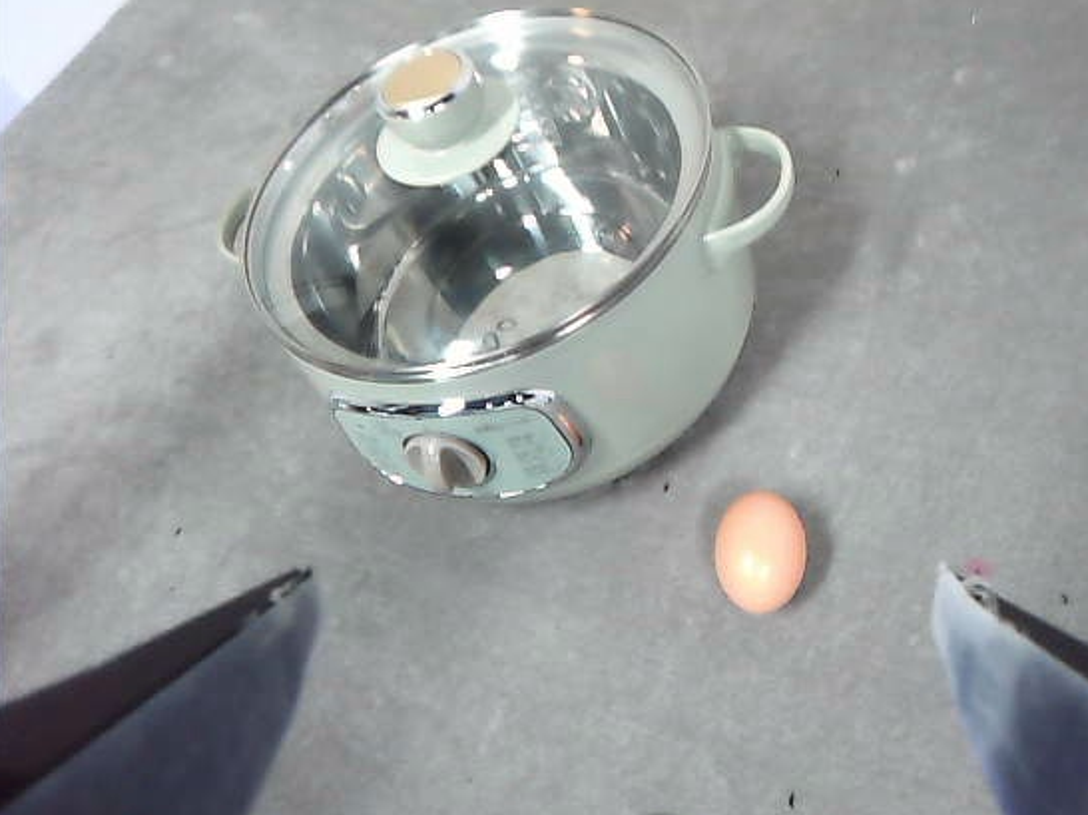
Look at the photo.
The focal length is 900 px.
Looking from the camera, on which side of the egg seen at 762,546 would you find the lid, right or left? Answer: Left.
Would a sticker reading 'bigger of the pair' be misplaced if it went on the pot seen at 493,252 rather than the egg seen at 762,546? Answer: No.
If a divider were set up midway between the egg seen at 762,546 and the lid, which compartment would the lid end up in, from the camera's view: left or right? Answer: Left.
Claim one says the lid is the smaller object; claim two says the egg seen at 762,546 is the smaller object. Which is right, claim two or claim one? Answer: Claim two.
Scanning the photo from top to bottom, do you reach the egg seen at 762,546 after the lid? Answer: Yes.
